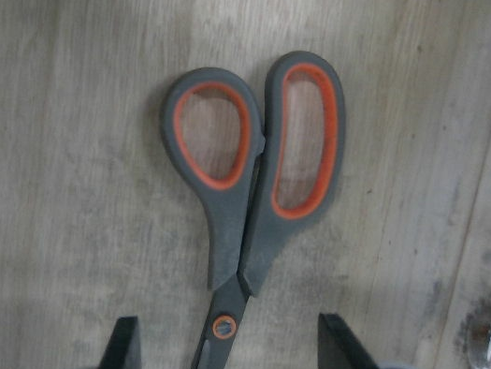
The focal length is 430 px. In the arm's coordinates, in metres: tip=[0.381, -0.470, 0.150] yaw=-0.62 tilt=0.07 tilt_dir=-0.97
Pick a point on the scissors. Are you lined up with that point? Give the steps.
Scissors: pixel (248, 234)
Spot straight below the gripper: (218, 303)
Error right in the image ~ 0.012 m
Error up in the image ~ 0.031 m
Image right, in the arm's axes = (cos(yaw), sin(yaw)) = (cos(-0.62), sin(-0.62)) = (0.814, -0.581)
Image up, in the arm's axes = (-sin(yaw), cos(yaw)) = (0.581, 0.814)
Move = error right * image right + error up * image up = 0.012 * (0.814, -0.581) + 0.031 * (0.581, 0.814) = (0.028, 0.018) m
New position = tip + move = (0.381, -0.470) + (0.028, 0.018) = (0.409, -0.452) m
Distance to move = sqrt(0.028**2 + 0.018**2) = 0.033 m
Lined up (within 0.02 m)? 0.033 >= 0.02, so no
